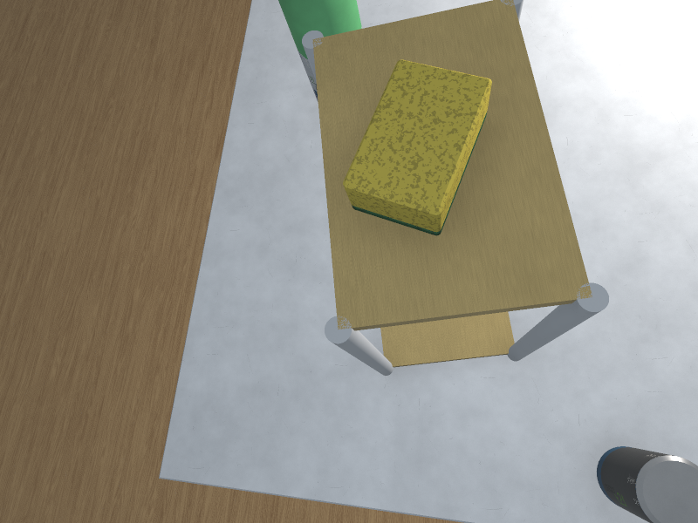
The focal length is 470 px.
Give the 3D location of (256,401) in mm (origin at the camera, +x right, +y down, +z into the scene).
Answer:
(-126, 190, 634)

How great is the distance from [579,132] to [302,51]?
40.3 centimetres

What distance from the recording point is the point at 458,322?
60.5cm

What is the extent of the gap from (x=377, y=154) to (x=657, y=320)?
47.1 centimetres

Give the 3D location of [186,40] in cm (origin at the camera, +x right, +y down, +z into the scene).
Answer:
(-67.0, -91.1, 192.6)

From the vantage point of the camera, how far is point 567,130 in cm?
67.1

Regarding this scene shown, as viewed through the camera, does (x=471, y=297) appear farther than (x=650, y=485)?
No

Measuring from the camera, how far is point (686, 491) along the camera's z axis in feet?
1.372

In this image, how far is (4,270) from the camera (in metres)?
1.743

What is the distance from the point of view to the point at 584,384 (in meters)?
0.569

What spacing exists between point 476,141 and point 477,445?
0.392 m

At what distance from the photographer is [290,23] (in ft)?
1.801

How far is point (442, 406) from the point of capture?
590mm

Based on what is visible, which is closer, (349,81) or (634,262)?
(349,81)

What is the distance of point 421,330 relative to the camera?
2.003 ft

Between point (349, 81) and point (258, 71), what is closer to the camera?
point (349, 81)

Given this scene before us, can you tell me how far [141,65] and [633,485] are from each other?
212.4 centimetres
